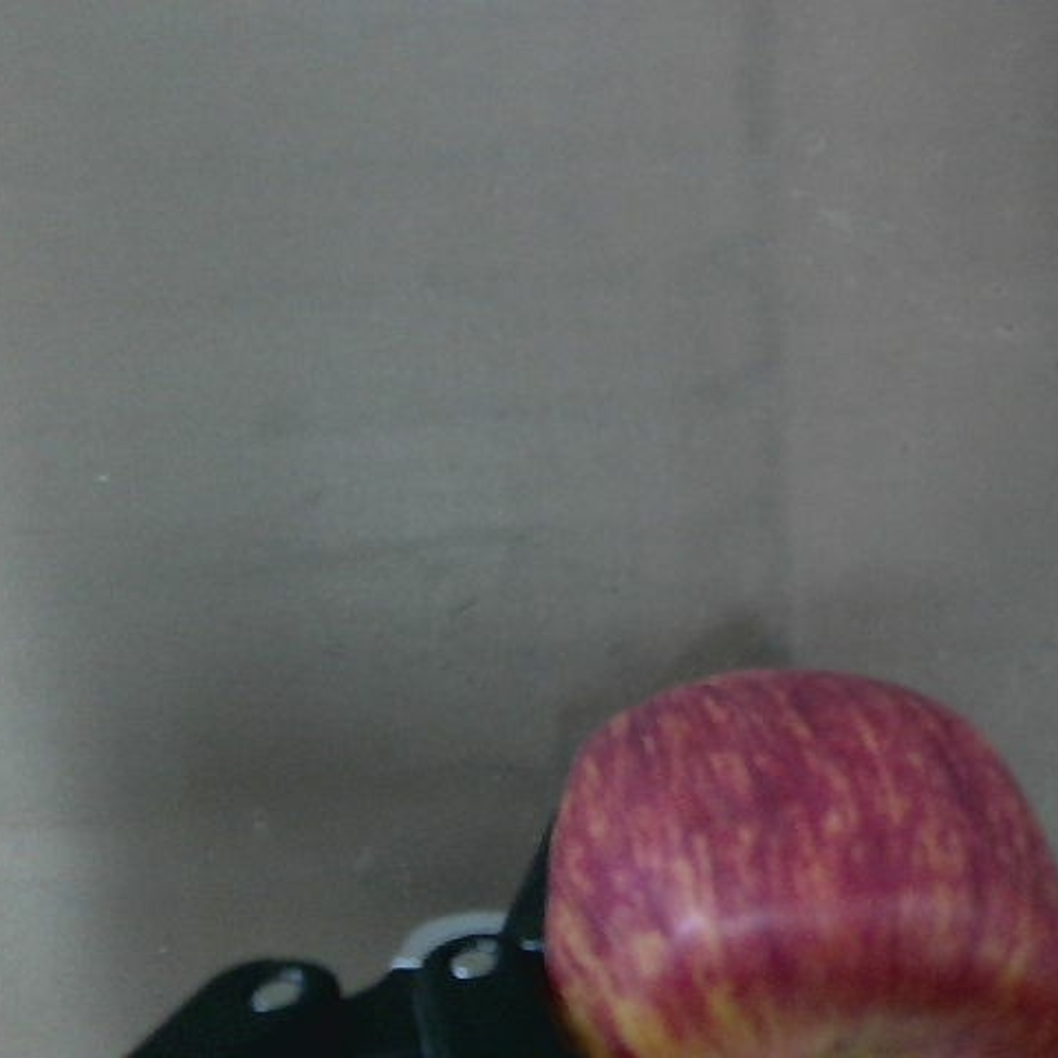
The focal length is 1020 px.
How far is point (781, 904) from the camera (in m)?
0.095
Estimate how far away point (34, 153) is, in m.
0.151
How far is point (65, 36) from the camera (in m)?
0.149
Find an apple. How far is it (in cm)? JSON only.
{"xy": [799, 865], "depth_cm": 9.7}
